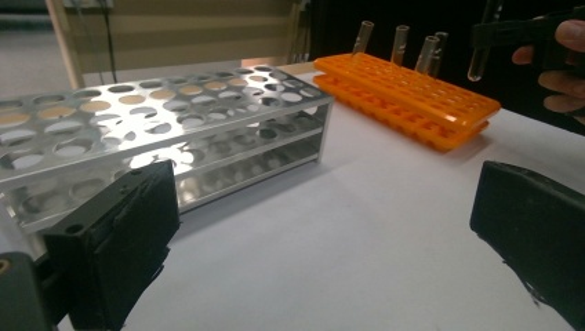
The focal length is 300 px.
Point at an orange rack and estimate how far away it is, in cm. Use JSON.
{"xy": [425, 106], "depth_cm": 35.6}
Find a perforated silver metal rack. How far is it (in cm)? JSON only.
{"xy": [235, 122], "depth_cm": 21.6}
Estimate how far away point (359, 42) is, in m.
0.408
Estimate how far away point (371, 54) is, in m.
1.419
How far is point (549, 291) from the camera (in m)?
0.071
